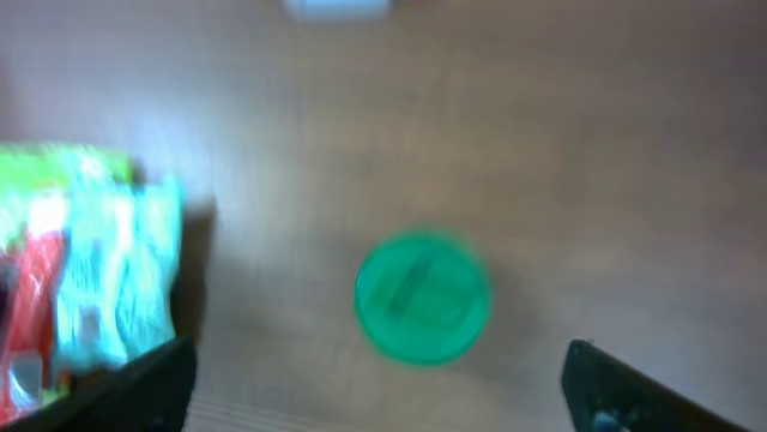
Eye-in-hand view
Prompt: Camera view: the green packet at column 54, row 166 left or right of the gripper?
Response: left

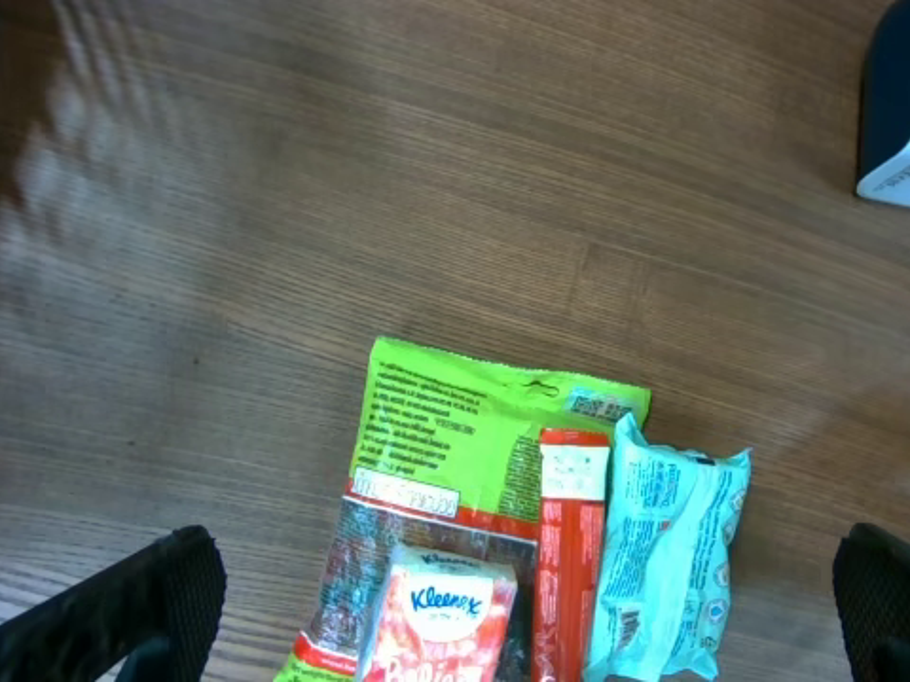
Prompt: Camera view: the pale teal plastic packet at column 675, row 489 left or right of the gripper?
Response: right

